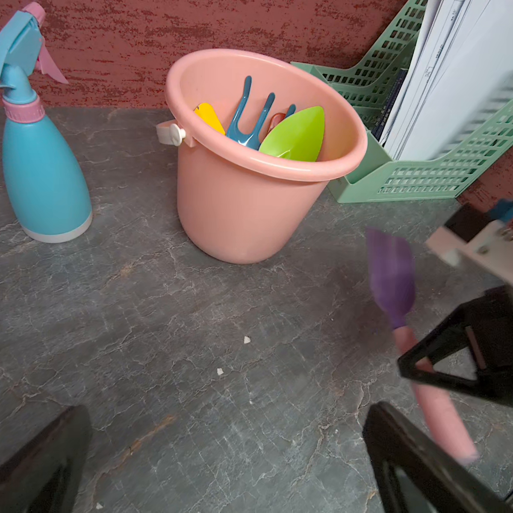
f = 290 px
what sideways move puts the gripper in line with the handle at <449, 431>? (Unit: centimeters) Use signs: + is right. +17.7
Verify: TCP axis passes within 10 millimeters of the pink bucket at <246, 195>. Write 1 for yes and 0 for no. 0
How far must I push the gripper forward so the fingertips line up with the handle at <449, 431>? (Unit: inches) 3.3
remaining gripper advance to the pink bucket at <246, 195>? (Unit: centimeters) 21.4
